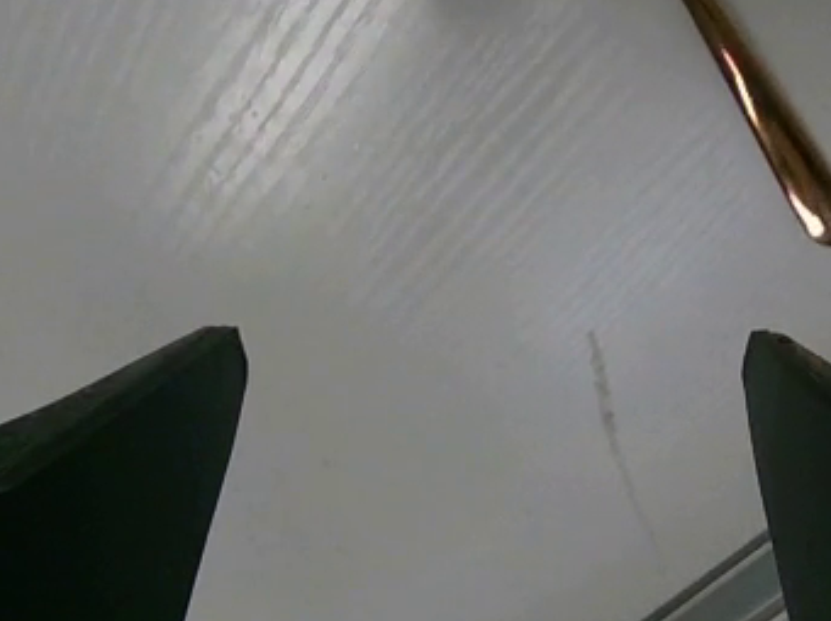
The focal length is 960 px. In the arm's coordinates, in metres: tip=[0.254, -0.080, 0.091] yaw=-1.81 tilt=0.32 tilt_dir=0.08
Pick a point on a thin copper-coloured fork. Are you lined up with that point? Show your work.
Thin copper-coloured fork: pixel (815, 196)
Where the gripper would land: (540, 124)
Gap right in the image ≈ 0.063 m
Gap up in the image ≈ -0.014 m
Image right, in the arm's axes = (cos(yaw), sin(yaw)) = (cos(-1.81), sin(-1.81)) = (-0.237, -0.972)
Image up, in the arm's axes = (-sin(yaw), cos(yaw)) = (0.972, -0.237)
Move = gap right * image right + gap up * image up = 0.063 * (-0.237, -0.972) + (-0.014) * (0.972, -0.237) = (-0.029, -0.058) m
Goal = tip + move = (0.254, -0.080) + (-0.029, -0.058) = (0.225, -0.138) m
Length of the move = sqrt((-0.029)^2 + (-0.058)^2) = 0.065 m
Lined up (within 0.02 m)? 0.065 >= 0.02, so no
